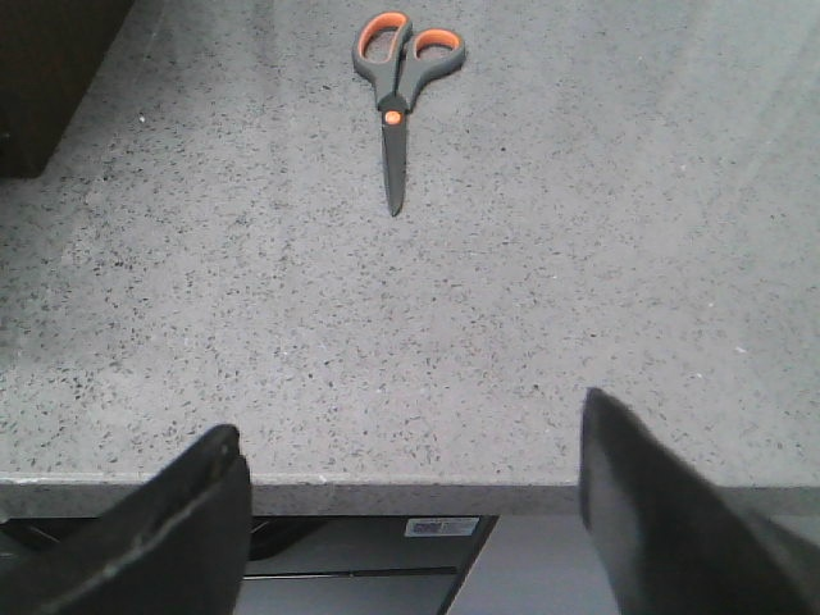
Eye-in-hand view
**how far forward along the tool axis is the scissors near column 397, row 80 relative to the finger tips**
35.2 cm from the fingertips.

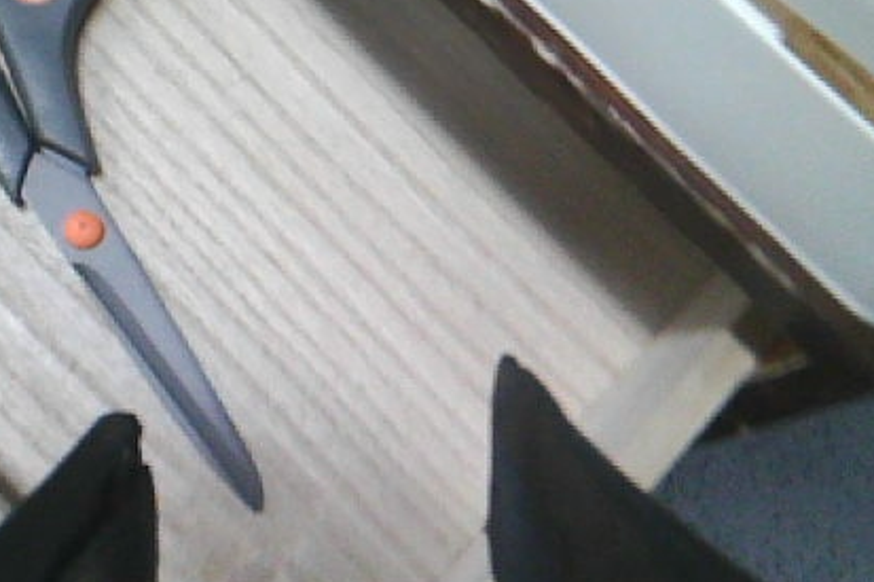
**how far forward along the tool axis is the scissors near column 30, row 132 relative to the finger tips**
15.2 cm from the fingertips.

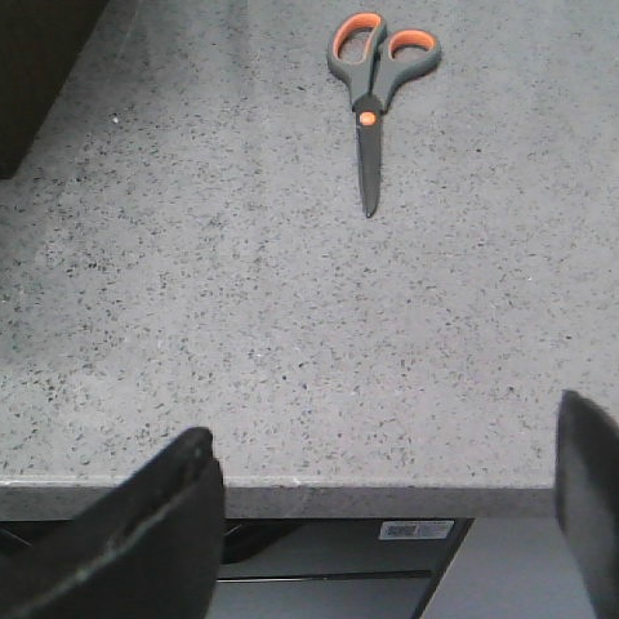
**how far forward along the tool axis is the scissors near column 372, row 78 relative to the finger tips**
35.3 cm from the fingertips.

